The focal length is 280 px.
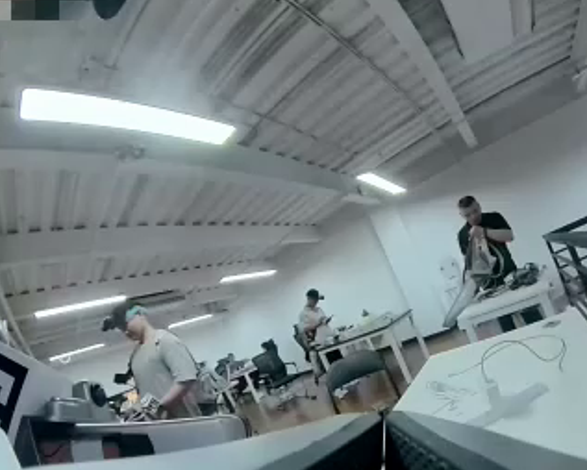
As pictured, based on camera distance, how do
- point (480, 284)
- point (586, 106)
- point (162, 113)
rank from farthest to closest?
point (586, 106)
point (480, 284)
point (162, 113)

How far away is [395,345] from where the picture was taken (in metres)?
2.716

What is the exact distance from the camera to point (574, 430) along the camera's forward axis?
0.215 meters

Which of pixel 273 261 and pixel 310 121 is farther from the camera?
pixel 273 261

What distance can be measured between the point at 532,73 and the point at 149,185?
14.757ft

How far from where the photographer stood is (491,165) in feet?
10.755

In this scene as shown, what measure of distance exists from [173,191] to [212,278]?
279.6 centimetres

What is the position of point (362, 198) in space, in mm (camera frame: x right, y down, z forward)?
(970, -544, 4035)

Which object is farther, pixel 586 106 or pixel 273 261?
pixel 273 261

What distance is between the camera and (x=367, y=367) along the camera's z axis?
67.18 inches

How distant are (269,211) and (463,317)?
349.1 cm

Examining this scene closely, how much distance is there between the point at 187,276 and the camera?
214.80 inches

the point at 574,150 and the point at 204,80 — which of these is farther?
the point at 574,150

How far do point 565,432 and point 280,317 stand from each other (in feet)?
18.567

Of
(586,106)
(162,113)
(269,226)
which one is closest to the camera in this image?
(162,113)

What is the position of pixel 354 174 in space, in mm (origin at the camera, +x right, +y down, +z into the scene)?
(856, -896, 4059)

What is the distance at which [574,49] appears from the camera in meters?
1.884

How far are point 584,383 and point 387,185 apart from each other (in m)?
3.217

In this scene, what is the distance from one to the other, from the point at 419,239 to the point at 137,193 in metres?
3.781

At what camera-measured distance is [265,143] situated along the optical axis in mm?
2935

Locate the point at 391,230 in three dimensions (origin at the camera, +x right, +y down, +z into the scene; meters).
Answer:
(1.574, -0.103, 4.401)

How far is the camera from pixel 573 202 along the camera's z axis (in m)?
2.409

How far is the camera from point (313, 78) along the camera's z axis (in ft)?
7.459
